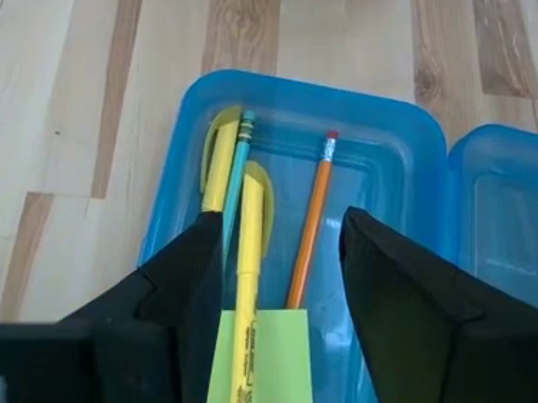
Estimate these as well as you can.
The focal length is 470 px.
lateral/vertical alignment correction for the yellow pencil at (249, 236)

Roughly 0.2 inches to the left and 2.7 inches down.

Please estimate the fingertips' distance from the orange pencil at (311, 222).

It measures 5.9 inches.

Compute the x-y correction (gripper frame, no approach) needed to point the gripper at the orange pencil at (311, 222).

To line the gripper up with the orange pencil at (311, 222) in its own frame, it should move 1.2 inches to the right and 2.7 inches down.

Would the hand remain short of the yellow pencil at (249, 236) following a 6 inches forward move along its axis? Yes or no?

no

